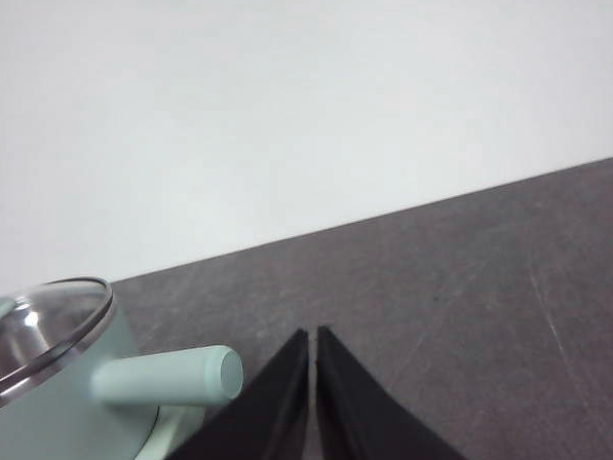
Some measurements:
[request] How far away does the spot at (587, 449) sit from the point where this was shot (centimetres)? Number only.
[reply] 27.2
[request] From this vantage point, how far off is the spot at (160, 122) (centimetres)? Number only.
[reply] 72.3
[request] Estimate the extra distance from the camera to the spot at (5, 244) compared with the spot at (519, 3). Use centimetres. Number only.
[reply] 16.4
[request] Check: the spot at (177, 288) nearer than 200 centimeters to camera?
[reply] yes
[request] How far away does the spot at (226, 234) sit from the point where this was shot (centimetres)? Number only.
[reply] 77.9
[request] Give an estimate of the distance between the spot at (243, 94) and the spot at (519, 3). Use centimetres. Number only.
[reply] 40.8
